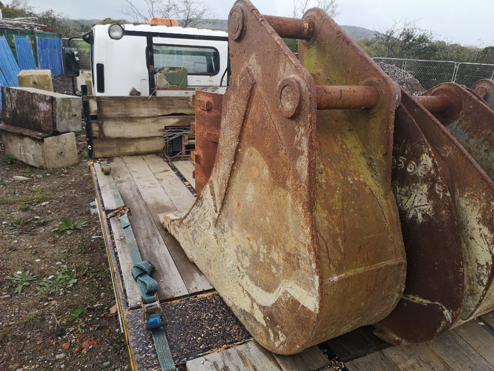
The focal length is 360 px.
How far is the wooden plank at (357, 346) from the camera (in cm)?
178.4
